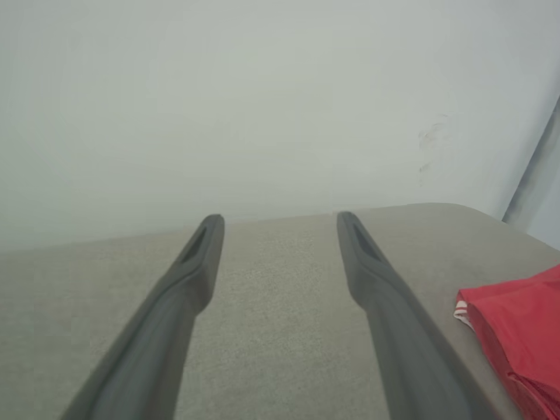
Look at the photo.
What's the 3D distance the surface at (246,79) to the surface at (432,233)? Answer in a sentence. The vector from the surface at (246,79) to the surface at (432,233) has a length of 43.0cm.
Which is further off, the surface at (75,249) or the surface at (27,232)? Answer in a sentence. Measured from the camera, the farther of the surface at (75,249) and the surface at (27,232) is the surface at (27,232).
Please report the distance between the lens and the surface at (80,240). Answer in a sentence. Relative to the camera, the surface at (80,240) sits at a depth of 56.4cm.
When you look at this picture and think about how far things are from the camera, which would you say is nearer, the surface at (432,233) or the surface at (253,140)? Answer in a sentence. Of the two, the surface at (432,233) and the surface at (253,140), the one nearest the camera is the surface at (432,233).
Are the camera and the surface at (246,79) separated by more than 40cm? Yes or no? yes
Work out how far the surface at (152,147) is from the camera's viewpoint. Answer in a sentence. The z-distance from the camera to the surface at (152,147) is 52.9cm.
